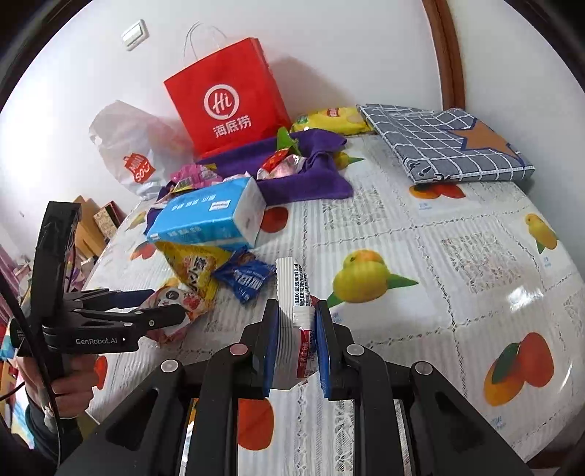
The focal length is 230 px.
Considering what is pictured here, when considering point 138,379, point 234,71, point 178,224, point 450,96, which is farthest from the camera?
point 450,96

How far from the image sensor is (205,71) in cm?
32.9

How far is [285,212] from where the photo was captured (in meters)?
0.298

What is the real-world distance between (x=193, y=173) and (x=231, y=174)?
0.085 m

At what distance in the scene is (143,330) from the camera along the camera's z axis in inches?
5.27

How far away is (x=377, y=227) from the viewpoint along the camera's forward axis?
0.235 meters

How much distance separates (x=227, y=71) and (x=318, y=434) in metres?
0.554

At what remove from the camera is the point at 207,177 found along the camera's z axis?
39.3 centimetres

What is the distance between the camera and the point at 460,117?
0.336 m

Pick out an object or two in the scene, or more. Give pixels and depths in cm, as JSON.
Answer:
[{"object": "red-and-white strawberry packet", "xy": [292, 282], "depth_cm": 11.3}, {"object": "yellow chip bag", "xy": [329, 119], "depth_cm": 43.1}]

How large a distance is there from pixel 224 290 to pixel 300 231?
111 mm

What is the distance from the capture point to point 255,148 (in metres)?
0.454

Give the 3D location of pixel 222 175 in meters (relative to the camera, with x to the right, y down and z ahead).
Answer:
(-0.163, -0.159, 0.452)

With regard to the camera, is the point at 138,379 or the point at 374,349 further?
the point at 138,379

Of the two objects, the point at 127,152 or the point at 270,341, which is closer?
the point at 270,341

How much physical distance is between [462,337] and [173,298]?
25.8 cm

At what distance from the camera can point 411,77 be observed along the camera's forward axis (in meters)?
0.406

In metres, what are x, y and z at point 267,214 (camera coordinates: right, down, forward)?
(-0.042, -0.049, 0.308)
